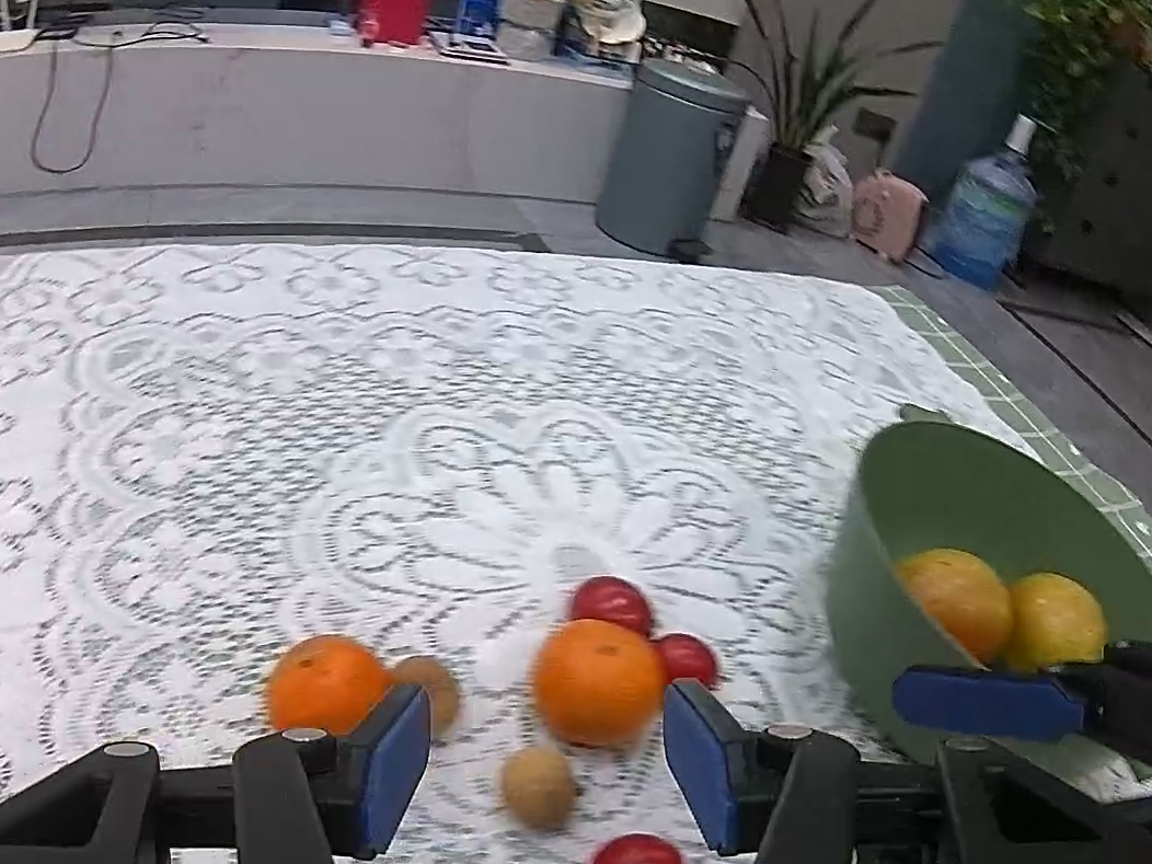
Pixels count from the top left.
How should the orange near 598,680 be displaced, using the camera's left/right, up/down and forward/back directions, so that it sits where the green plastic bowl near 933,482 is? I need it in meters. 0.187 m to the right, 0.073 m up, 0.119 m forward
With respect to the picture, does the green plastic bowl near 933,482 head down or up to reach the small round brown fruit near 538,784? Down
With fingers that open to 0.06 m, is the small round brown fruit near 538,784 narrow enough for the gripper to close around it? Yes
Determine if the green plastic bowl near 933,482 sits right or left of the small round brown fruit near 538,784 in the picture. Right
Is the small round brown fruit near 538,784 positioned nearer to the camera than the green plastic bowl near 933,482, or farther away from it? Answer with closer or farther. Closer
